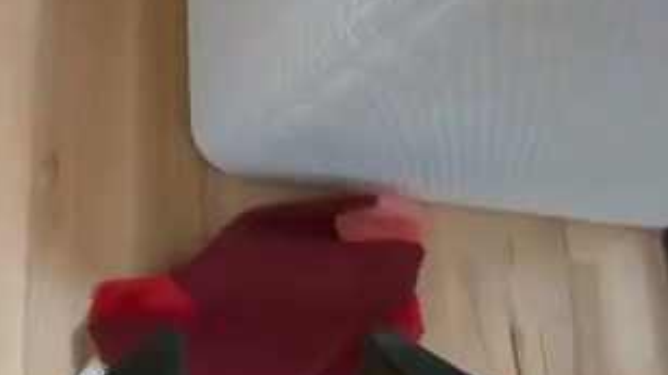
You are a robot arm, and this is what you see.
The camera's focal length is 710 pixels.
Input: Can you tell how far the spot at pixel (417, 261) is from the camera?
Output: From the lens, the spot at pixel (417, 261) is about 314 mm away.
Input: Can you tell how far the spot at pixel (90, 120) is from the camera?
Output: From the lens, the spot at pixel (90, 120) is about 288 mm away.
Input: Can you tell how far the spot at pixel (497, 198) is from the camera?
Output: From the lens, the spot at pixel (497, 198) is about 373 mm away.
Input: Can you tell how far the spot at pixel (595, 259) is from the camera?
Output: From the lens, the spot at pixel (595, 259) is about 440 mm away.
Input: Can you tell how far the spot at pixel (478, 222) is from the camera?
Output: From the lens, the spot at pixel (478, 222) is about 397 mm away.
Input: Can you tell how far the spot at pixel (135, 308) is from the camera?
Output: From the lens, the spot at pixel (135, 308) is about 261 mm away.
